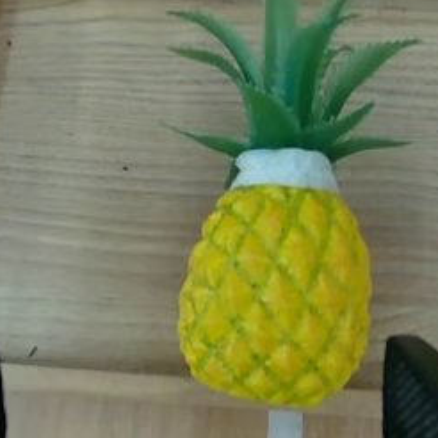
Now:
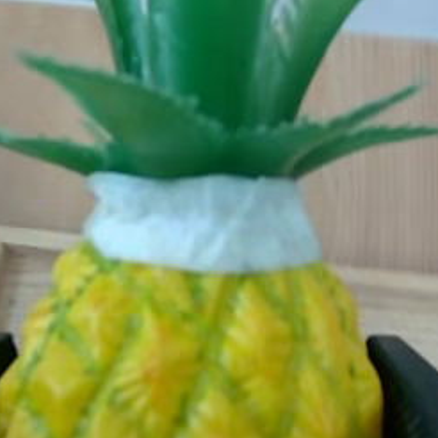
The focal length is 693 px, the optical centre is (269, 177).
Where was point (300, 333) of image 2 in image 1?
moved
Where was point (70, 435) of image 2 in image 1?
moved
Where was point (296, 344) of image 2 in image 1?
moved
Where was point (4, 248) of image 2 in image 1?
out of view
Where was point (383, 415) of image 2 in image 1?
on the gripper
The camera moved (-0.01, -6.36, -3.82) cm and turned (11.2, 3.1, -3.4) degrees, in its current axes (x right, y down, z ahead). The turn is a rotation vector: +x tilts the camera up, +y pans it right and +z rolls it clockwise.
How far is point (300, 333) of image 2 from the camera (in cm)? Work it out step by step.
In image 1: it moved, so can't triangulate
Depth by eye ≈ 9.2 cm
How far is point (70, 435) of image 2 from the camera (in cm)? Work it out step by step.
In image 1: it moved, so can't triangulate
Depth by eye ≈ 8.4 cm
